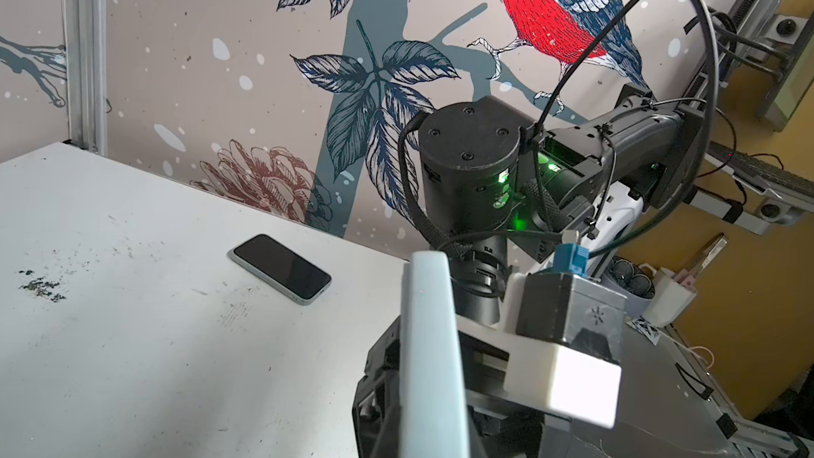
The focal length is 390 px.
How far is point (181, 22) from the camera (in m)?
0.650
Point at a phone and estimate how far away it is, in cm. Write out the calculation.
Location: (280, 267)
Edges: (244, 243), (319, 293)
Size in pixels = sqrt((319 - 244)**2 + (293 - 243)**2) = 90 px
Real size ~ 14.7 cm
Depth = focal length * real size / size in pixels = 390 * 14.7 / 90 = 63.7 cm
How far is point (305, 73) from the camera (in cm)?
67.3
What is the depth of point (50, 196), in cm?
57.1
